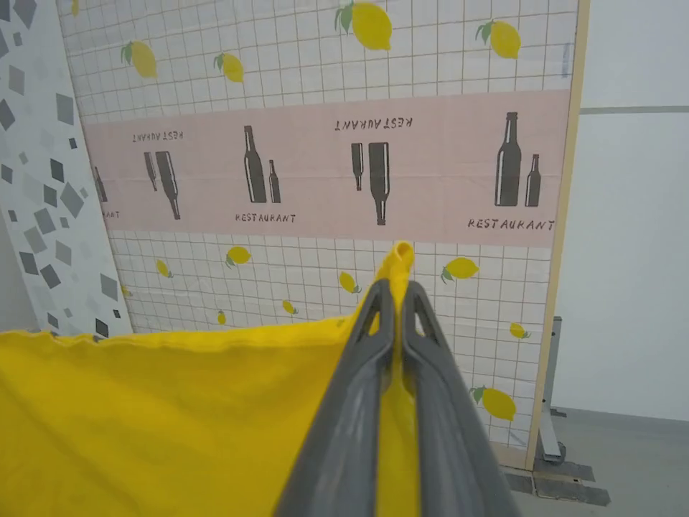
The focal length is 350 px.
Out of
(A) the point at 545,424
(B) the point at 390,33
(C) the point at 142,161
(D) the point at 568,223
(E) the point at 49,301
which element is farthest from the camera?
(E) the point at 49,301

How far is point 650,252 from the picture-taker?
2.479 ft

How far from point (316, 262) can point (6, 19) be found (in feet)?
3.690

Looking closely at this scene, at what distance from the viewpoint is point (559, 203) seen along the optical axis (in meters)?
0.654

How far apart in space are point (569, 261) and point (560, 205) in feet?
0.827

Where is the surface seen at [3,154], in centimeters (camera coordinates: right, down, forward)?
(-110.0, -33.6, 121.5)

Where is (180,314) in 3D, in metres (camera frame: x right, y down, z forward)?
(-0.499, 0.173, 1.146)

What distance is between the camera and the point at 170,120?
93.9 cm

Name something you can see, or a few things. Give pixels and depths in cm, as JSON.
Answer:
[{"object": "grey-speckled panel", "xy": [34, 180], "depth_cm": 120.1}]

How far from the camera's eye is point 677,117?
26.22 inches

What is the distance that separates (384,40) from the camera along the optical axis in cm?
69.6

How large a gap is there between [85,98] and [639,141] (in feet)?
4.608

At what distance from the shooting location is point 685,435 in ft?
2.744

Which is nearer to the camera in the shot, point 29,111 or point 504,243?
point 504,243

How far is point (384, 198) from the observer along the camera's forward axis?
0.790 m

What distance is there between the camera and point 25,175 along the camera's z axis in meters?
1.211

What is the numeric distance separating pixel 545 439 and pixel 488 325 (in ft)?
1.202

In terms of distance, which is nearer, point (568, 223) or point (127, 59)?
point (568, 223)
